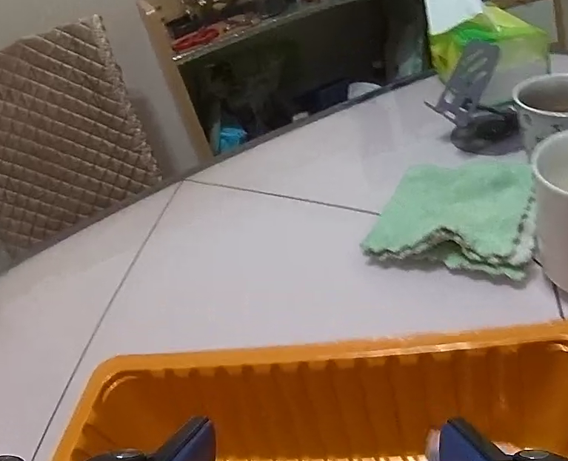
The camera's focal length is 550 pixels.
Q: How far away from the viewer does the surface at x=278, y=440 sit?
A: 28 centimeters
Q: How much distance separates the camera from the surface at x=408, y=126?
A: 58 centimeters
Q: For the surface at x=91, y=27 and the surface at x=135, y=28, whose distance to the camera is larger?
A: the surface at x=135, y=28
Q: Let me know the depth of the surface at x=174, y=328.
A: 42 centimeters
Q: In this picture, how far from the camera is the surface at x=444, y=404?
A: 25 centimeters
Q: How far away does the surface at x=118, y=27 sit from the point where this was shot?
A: 127 centimeters
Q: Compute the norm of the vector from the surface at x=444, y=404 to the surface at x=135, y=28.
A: 127 centimeters
